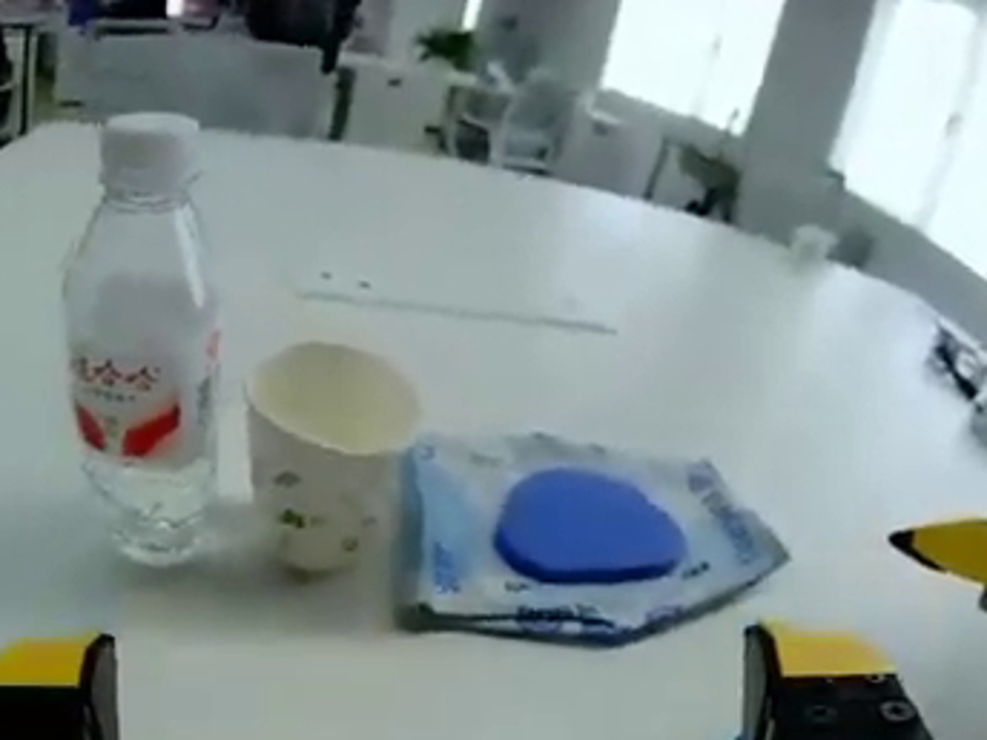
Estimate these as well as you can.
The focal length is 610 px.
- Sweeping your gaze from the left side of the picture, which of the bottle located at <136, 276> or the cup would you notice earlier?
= the bottle
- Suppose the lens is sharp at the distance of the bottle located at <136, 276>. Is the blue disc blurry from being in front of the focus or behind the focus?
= behind the focus
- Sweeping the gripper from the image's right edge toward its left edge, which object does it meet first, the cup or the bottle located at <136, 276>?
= the cup
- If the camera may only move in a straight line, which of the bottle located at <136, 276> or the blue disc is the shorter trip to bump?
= the bottle
